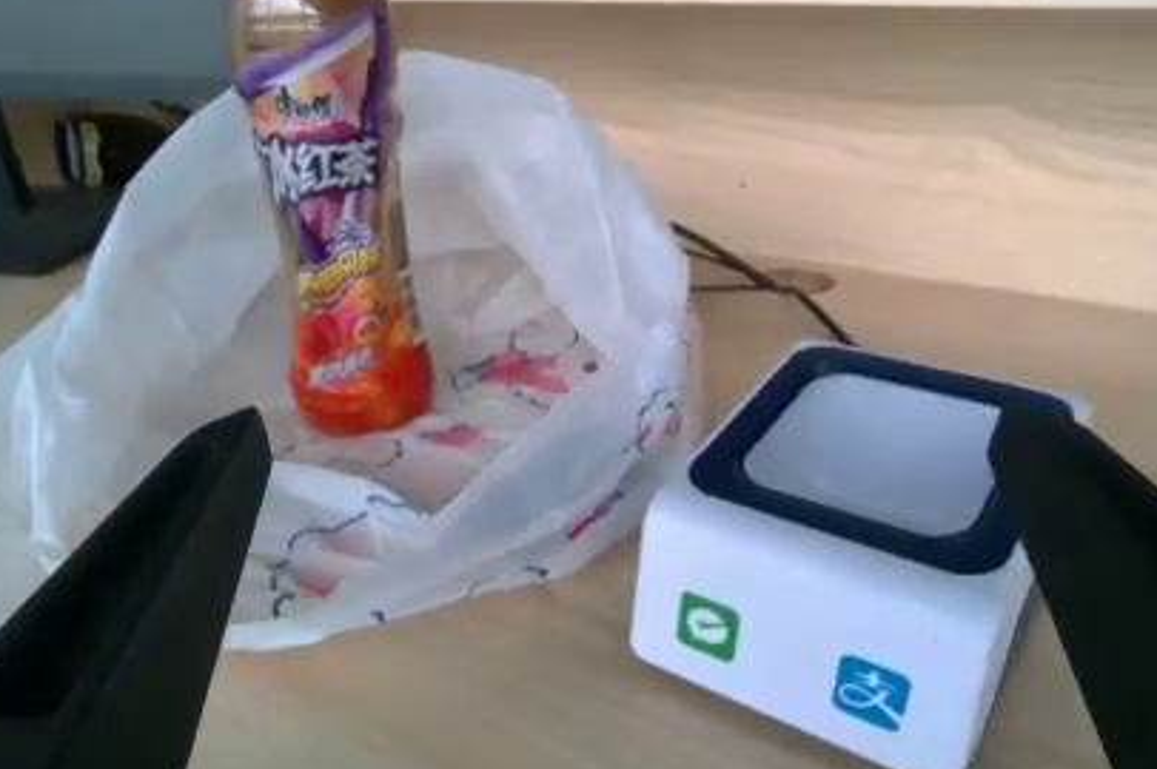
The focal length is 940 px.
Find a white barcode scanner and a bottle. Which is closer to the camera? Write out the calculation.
White barcode scanner: at (859, 602), depth ≈ 23.7 cm
Bottle: at (326, 203), depth ≈ 36.5 cm
Compare the depths: 23.7 < 36.5
Closer: white barcode scanner
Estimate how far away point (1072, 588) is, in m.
0.10
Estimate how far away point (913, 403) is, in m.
0.29
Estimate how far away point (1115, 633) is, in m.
0.10
